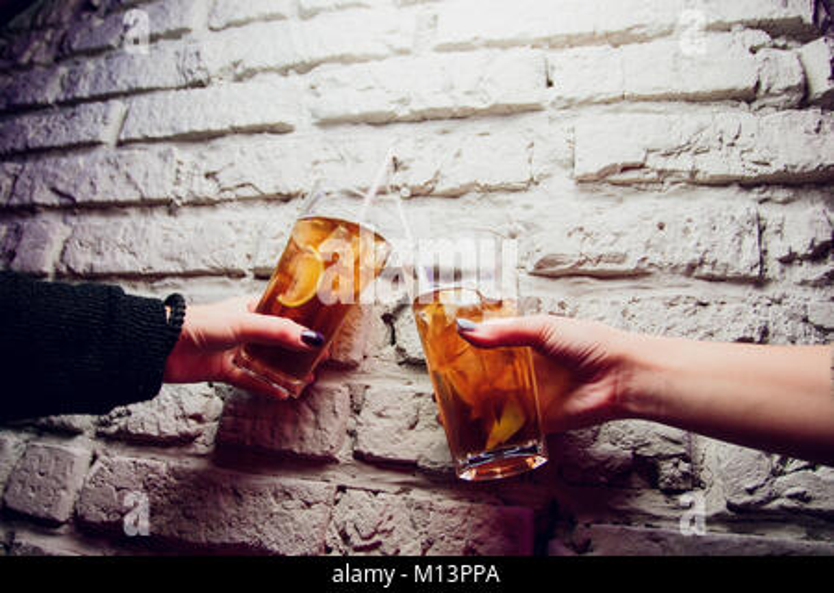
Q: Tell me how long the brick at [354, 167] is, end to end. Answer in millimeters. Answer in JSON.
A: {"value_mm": 280}
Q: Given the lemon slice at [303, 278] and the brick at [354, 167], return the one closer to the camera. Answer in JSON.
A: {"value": "lemon slice"}
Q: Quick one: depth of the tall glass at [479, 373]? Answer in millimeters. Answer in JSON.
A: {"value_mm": 319}
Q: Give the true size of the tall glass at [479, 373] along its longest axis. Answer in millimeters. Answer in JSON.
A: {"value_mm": 137}
